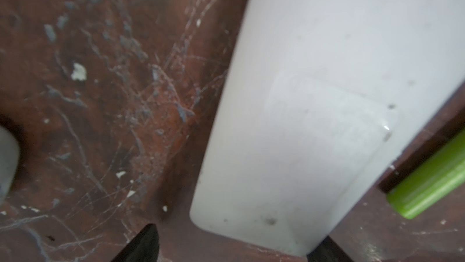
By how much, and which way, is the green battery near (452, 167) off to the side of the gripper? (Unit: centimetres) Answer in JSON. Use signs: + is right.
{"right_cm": 7.1}

